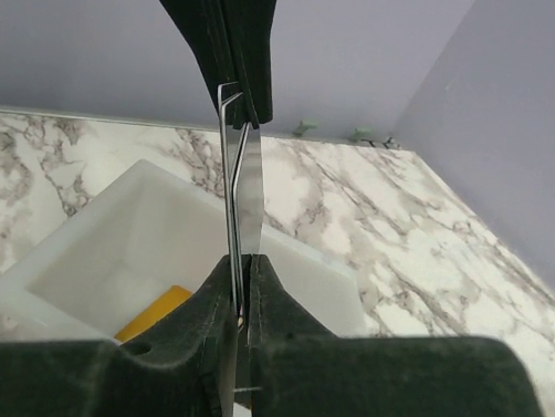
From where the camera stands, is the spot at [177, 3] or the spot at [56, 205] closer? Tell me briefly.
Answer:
I'd say the spot at [177, 3].
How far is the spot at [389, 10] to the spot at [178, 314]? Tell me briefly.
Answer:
Roughly 54.3 cm.
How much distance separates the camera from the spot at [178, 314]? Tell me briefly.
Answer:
Maybe 9.3 cm.
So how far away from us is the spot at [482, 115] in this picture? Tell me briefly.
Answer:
Approximately 57.7 cm.
